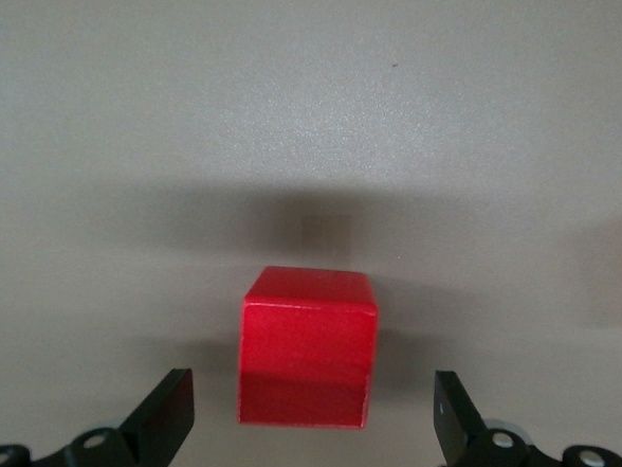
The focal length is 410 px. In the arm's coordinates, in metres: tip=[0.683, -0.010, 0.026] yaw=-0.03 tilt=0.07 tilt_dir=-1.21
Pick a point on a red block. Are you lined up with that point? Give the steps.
Red block: pixel (308, 342)
Going straight down, the gripper lands at: (315, 380)
Offset right in the image ~ -0.001 m
Offset up in the image ~ 0.028 m
Image right, in the arm's axes = (cos(yaw), sin(yaw)) = (cos(-0.03), sin(-0.03)) = (1.000, -0.030)
Image up, in the arm's axes = (-sin(yaw), cos(yaw)) = (0.030, 1.000)
Move = offset right * image right + offset up * image up = -0.001 * (1.000, -0.030) + 0.028 * (0.030, 1.000) = (0.000, 0.028) m
New position = tip + move = (0.683, -0.010) + (0.000, 0.028) = (0.683, 0.018) m
Distance to move = sqrt(0.000**2 + 0.028**2) = 0.028 m
Lined up (within 0.02 m)? 0.028 >= 0.02, so no
